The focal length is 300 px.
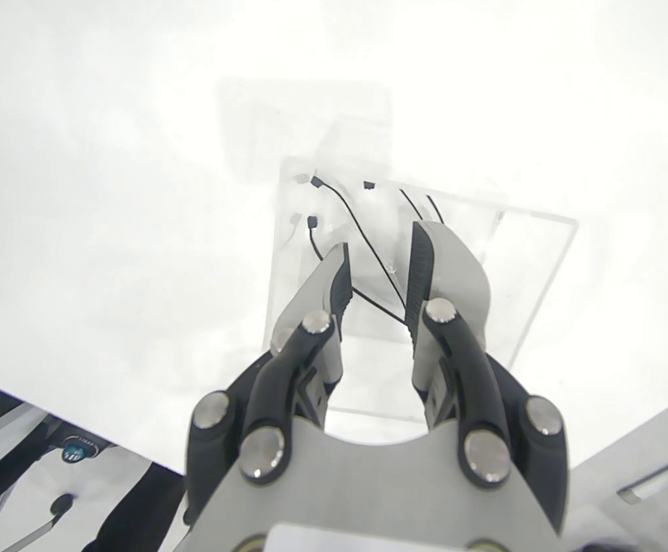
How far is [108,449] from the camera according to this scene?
1326mm

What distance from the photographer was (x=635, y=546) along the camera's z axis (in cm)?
130.1

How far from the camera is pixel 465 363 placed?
0.233 feet

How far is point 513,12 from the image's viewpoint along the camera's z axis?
0.298 ft

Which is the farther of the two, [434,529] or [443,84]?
[443,84]

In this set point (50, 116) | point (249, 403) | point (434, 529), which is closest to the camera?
point (434, 529)

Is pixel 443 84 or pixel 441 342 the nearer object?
pixel 441 342

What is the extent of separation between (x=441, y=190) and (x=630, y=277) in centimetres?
11.0

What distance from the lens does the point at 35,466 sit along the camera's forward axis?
55.17 inches

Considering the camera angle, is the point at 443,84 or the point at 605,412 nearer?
the point at 443,84

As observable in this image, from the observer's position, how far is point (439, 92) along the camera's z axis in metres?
0.11

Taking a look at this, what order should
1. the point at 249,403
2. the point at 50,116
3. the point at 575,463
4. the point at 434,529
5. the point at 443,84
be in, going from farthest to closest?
the point at 575,463
the point at 50,116
the point at 443,84
the point at 249,403
the point at 434,529

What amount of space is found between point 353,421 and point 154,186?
0.541 feet

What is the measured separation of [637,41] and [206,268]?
208mm

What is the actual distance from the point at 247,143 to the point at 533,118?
0.12 metres

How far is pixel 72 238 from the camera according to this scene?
154 millimetres

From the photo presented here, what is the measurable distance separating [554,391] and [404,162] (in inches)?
6.39

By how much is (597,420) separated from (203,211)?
0.838ft

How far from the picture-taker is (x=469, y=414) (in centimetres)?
6.2

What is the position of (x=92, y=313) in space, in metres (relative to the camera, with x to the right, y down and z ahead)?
(-0.119, 0.016, 0.172)

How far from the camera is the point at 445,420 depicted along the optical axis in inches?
2.63

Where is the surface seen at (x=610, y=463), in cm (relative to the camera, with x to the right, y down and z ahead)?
(108.0, 72.3, 107.9)

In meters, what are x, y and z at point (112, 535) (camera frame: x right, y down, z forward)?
(-0.461, 0.545, 0.775)
